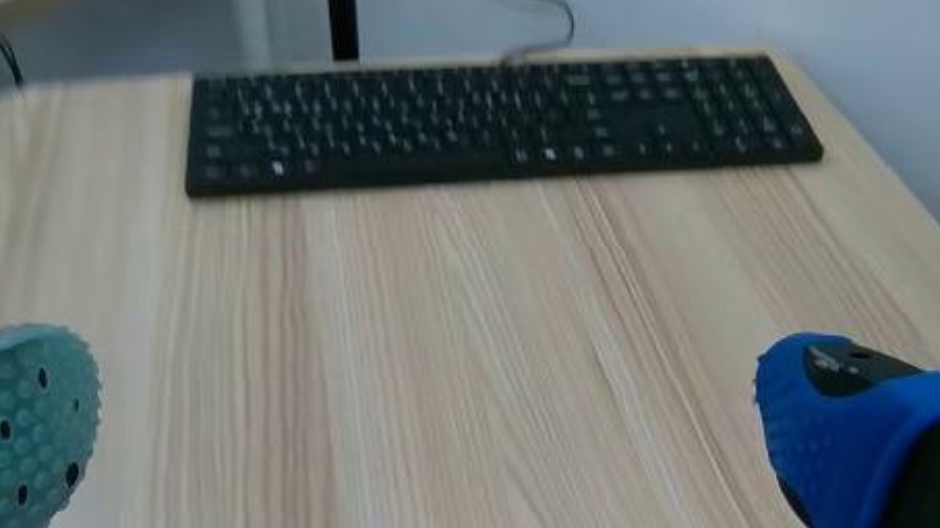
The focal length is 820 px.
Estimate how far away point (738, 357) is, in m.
0.429
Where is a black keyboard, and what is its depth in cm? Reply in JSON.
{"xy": [491, 119], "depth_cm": 53.9}
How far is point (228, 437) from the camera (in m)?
0.375
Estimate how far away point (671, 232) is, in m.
0.494
